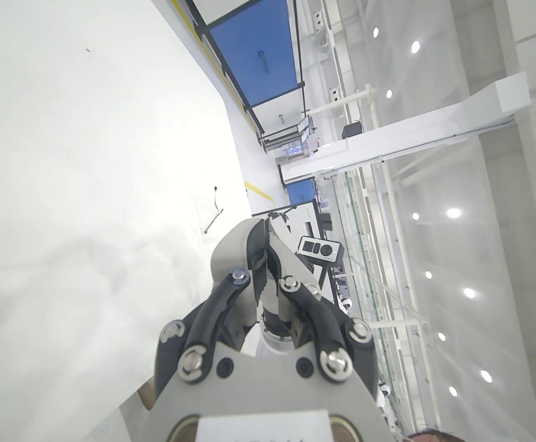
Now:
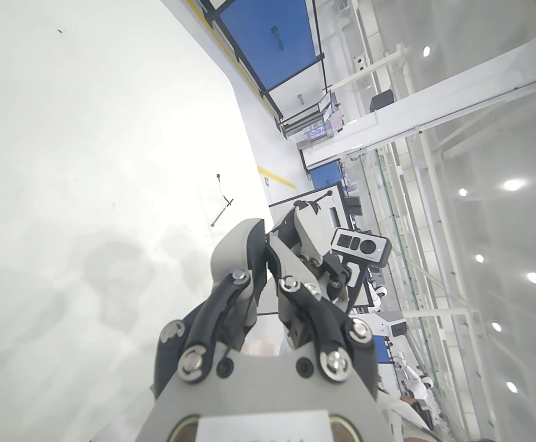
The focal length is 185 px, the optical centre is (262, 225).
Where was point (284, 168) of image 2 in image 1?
[263, 180]
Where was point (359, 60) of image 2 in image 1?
[334, 91]
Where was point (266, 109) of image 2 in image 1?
[249, 123]
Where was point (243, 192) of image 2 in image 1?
[231, 202]
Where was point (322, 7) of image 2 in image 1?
[304, 40]
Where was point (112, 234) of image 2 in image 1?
[118, 233]
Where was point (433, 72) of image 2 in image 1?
[393, 111]
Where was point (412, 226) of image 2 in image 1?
[374, 243]
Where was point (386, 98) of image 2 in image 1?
[356, 129]
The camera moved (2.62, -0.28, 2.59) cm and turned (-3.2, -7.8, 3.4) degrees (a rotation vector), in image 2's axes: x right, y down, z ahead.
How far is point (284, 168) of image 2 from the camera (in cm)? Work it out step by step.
Same point in image 1: (263, 180)
Lens distortion: small
Without the rotation = (263, 180) rotated by (3.2, 7.8, -3.4) degrees = (285, 168)
Disparity in x = 285 - 284 = 1 px, too small to triangulate
Depth: about 253.3 cm
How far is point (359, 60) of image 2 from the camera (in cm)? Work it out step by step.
Same point in image 1: (334, 91)
Lens distortion: small
Without the rotation = (334, 91) rotated by (3.2, 7.8, -3.4) degrees = (359, 60)
Disparity in x = 359 - 359 = 0 px, too small to triangulate
Depth: about 339.5 cm
